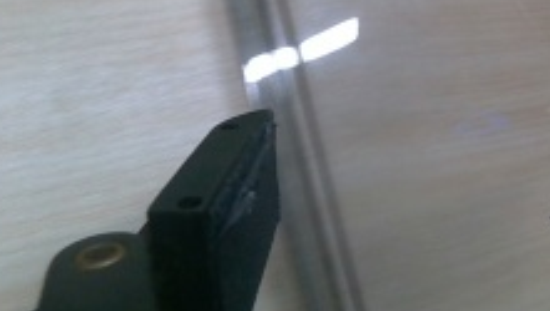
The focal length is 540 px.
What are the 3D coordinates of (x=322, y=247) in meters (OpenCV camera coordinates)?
(0.011, 0.021, 0.128)

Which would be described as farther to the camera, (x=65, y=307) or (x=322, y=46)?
(x=322, y=46)

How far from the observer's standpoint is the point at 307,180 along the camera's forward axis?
129 millimetres

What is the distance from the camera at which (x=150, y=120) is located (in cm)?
12.3

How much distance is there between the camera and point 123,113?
122mm

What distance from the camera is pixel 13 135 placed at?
0.386 ft

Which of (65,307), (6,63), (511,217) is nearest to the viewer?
(65,307)

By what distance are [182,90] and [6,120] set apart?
34mm

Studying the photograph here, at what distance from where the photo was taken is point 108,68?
122 millimetres

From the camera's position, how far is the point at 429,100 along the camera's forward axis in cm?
14.0

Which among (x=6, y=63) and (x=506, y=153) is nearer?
(x=6, y=63)

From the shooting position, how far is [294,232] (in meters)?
0.127

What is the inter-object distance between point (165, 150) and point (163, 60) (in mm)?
20

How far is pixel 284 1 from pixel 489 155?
2.71 inches

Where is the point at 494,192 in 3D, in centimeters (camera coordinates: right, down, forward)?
(6.0, 1.0, 14.1)

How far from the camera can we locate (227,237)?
70mm

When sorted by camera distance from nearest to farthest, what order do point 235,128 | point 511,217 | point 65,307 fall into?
point 65,307 < point 235,128 < point 511,217

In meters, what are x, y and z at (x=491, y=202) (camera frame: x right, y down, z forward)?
(0.059, 0.013, 0.141)

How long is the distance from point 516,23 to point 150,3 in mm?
103

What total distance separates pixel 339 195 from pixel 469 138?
0.041m

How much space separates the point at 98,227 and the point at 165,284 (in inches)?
2.14

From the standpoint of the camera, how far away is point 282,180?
12.8 centimetres

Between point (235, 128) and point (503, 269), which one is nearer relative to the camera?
point (235, 128)
